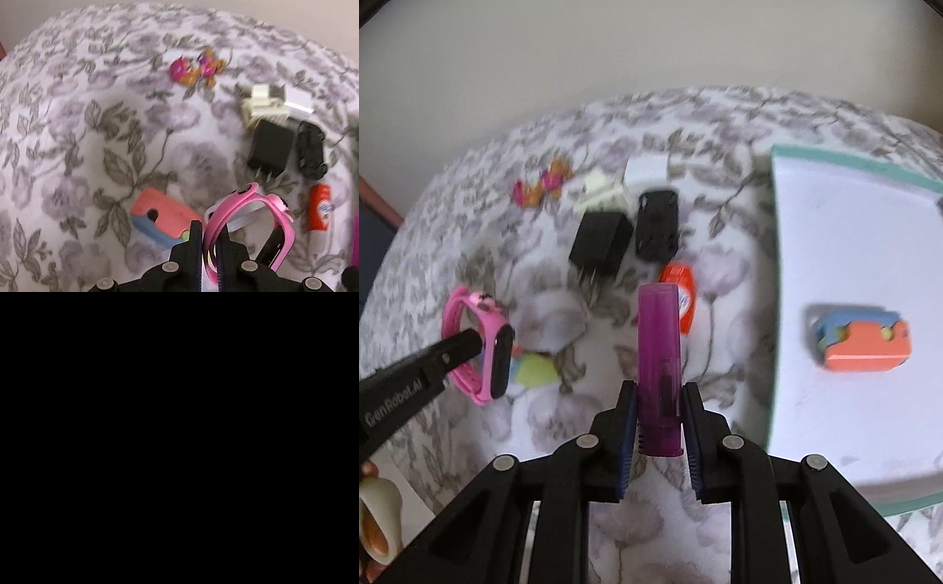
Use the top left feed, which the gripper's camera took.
<question>how much deeper in the frame is the spot at pixel (158, 18) than the spot at pixel (68, 113)
[1] 6.4 centimetres [2] 12.6 centimetres</question>
<answer>[2] 12.6 centimetres</answer>
<question>In terms of distance to the camera, which is greater: the spot at pixel (326, 64) or the orange tube at pixel (320, 208)?
[1] the spot at pixel (326, 64) [2] the orange tube at pixel (320, 208)</question>
<answer>[1] the spot at pixel (326, 64)</answer>
<question>Tell me the distance from the camera to the spot at pixel (197, 45).
[1] 54.5 centimetres [2] 12.4 centimetres [3] 33.2 centimetres [4] 20.3 centimetres</question>
<answer>[3] 33.2 centimetres</answer>
<question>Depth reading at the spot at pixel (69, 236)?
[1] 4.2 centimetres [2] 18.8 centimetres [3] 8.9 centimetres</question>
<answer>[2] 18.8 centimetres</answer>
<question>For this image, determine the depth of the spot at pixel (222, 154).
[1] 11.1 centimetres [2] 5.4 centimetres [3] 22.6 centimetres [4] 46.3 centimetres</question>
<answer>[3] 22.6 centimetres</answer>
<question>depth of the spot at pixel (258, 132)
[1] 20.9 centimetres [2] 43.7 centimetres [3] 30.2 centimetres</question>
<answer>[1] 20.9 centimetres</answer>
<question>Give the 3D distance separating the spot at pixel (197, 45) and the orange tube at pixel (320, 208).
[1] 31.0 centimetres [2] 84.6 centimetres [3] 18.7 centimetres [4] 51.2 centimetres</question>
<answer>[1] 31.0 centimetres</answer>
